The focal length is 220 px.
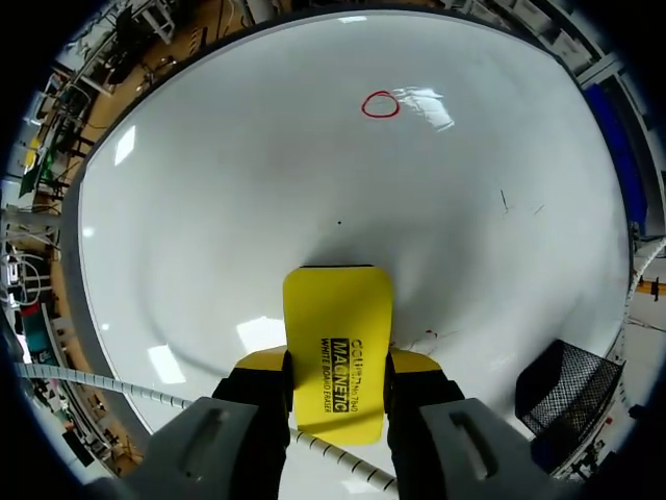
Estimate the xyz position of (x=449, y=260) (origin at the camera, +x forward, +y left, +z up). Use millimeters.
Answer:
(125, -69, -4)

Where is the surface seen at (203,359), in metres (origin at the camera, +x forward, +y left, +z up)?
(0.129, 0.102, -0.079)

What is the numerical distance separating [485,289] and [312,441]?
0.143 meters

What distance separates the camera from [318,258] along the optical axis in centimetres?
12.6

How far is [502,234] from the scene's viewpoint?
0.407ft

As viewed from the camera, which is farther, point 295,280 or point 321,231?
point 321,231

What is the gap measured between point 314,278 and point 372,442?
0.097 m

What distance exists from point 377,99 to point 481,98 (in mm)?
99

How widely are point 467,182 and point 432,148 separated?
3.3 centimetres

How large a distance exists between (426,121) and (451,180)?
1.82 inches

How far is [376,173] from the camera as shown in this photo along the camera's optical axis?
0.125 metres

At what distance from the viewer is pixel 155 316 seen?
129 millimetres

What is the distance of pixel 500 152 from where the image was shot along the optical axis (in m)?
0.123

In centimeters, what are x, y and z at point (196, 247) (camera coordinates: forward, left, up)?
(12.7, 9.7, 0.5)

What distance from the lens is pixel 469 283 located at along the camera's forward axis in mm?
125

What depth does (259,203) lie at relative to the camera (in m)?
0.127

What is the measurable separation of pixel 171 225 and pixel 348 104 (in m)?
0.154

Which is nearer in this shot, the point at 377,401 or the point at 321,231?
the point at 377,401

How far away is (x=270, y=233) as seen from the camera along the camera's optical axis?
127mm

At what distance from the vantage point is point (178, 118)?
127mm
